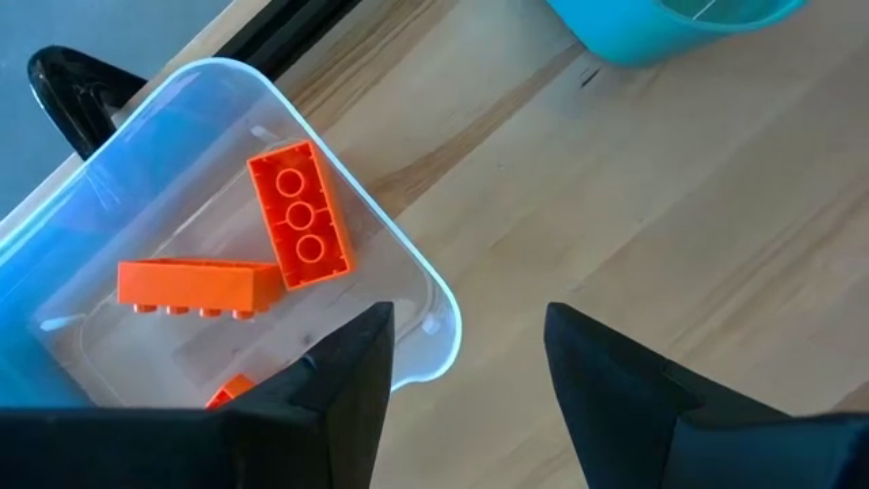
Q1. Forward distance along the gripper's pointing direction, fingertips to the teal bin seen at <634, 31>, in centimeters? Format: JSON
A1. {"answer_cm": 8.9}

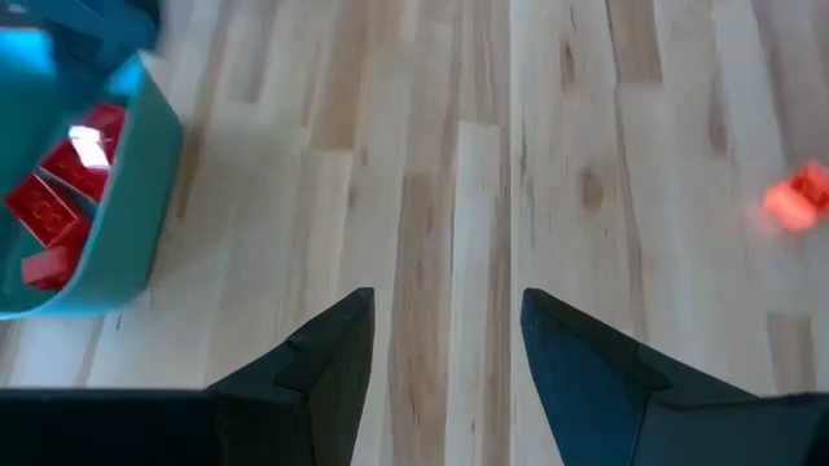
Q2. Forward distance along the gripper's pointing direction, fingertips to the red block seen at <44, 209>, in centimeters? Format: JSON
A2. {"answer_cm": 21.6}

